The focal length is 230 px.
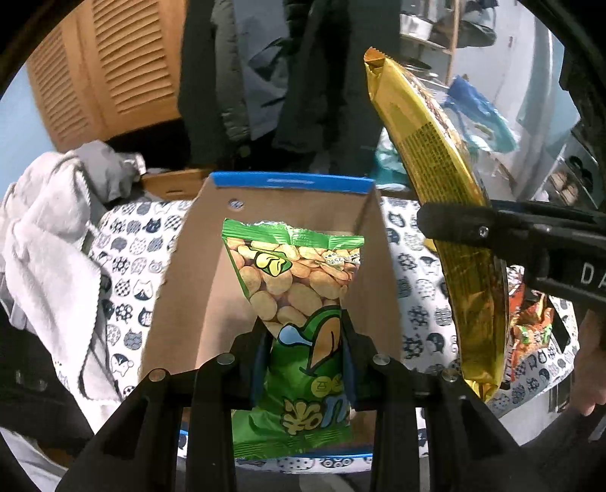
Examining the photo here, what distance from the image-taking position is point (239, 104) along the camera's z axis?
44.8 cm

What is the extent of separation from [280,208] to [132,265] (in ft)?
0.952

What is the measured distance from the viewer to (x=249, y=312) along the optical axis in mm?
306

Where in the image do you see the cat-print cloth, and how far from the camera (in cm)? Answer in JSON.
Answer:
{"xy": [413, 295], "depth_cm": 30.9}

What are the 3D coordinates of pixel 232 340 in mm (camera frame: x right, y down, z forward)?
(-91, 112, 282)

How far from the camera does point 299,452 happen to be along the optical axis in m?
0.086

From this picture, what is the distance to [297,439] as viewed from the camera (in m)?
0.087

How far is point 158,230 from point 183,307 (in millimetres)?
219

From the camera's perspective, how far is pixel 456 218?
87mm

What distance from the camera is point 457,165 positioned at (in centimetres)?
8.4

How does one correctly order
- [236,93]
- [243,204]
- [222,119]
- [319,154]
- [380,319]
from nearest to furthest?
[380,319] → [243,204] → [236,93] → [222,119] → [319,154]

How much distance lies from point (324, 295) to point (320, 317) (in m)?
0.010

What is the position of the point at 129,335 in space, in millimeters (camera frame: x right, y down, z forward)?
(-274, 129, 278)

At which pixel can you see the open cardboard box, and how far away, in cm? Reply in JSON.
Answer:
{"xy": [182, 288], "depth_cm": 24.1}

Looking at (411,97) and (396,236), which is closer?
(411,97)

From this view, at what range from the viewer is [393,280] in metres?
0.204

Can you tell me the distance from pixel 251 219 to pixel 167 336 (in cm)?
22.5

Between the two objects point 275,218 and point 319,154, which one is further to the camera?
point 319,154

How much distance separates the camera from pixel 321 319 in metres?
0.095
